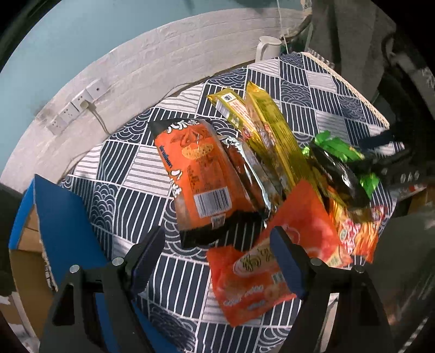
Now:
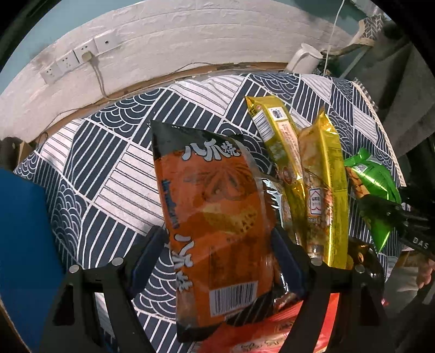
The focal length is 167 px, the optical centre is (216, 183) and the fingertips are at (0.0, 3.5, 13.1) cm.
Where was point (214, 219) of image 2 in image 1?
[188, 154]
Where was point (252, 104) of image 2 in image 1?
[212, 98]
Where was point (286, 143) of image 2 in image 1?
[238, 112]
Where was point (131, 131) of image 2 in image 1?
[139, 138]
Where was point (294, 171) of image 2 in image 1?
[248, 127]
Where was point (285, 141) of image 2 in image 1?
[237, 111]
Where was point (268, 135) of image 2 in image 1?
[227, 113]
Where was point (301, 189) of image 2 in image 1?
[257, 136]
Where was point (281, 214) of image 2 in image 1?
[244, 155]
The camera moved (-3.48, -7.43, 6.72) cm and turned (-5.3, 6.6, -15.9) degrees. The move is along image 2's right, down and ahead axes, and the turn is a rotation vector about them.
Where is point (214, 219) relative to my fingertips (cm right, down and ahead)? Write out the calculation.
Same point in image 1: (188, 154)
Lens distortion: small
Without the rotation = (188, 154) rotated by (5.3, -6.6, 15.9) degrees = (179, 127)
Disparity in y = 127 − 219 = -92 px
Pixels from centre = 127 − 183 = -56 px
Depth = (focal length × move down − pixels from centre × move ahead) ÷ disparity = (167 × (-7.43) − (-56) × 6.72) ÷ (-92) = (-1240.81 − (-376.32)) ÷ (-92) = -864.49 ÷ (-92) = 9.4 cm
Right of the camera = (x − centre x) × depth ÷ focal length = (214 − 216) × 9.4 ÷ 167 = -0.1 cm
Down from the camera = (y − centre y) × depth ÷ focal length = (219 − 183) × 9.4 ÷ 167 = 2.0 cm
From the fingertips = (right, down, depth) − fingertips = (-0.1, 2.0, 9.4) − (0.0, 3.5, 13.1) = (-0.1, -1.5, -3.7) cm
Between the fingers? no
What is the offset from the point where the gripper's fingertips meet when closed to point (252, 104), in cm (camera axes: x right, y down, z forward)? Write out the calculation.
Same point in image 1: (212, 98)
Lens distortion: large, but it mostly cancels out here
Without the rotation = (212, 98) rotated by (5.3, -6.6, 15.9) degrees = (219, 77)
Disparity in x = 219 − 252 = -33 px
Pixels from centre = 219 − 216 = 3 px
Depth = (focal length × move right − pixels from centre × move ahead) ÷ disparity = (167 × (-3.48) − 3 × 6.72) ÷ (-33) = (-581.16 − 20.16) ÷ (-33) = -601.32 ÷ (-33) = 18.2 cm
Right of the camera ≈ 4.4 cm
Down from the camera ≈ -9.5 cm
From the fingertips = (right, down, depth) − fingertips = (4.4, -9.5, 18.2) − (0.0, 3.5, 13.1) = (4.4, -13.0, 5.1) cm
Between the fingers? no
